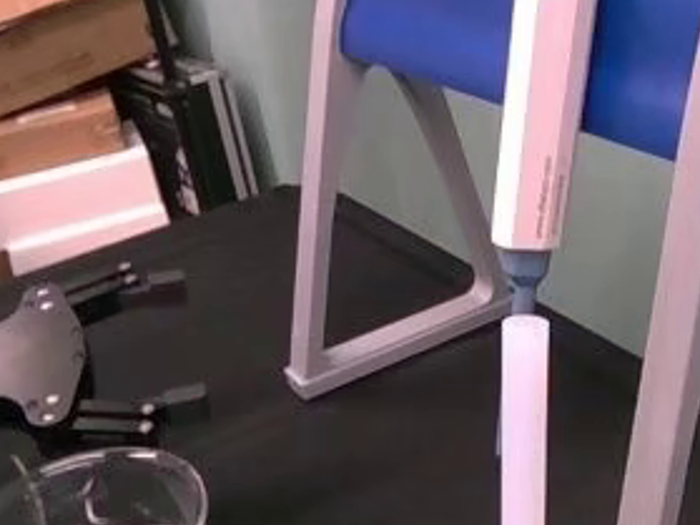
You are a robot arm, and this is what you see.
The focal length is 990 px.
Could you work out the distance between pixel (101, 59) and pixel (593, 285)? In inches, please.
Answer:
About 44.5in
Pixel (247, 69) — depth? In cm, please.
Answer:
About 174.6cm
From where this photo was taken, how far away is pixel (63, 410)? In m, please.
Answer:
About 0.445m
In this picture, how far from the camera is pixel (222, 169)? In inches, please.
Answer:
About 70.8in
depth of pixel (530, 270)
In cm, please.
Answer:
About 39.0cm
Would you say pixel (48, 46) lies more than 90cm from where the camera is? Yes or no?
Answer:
Yes
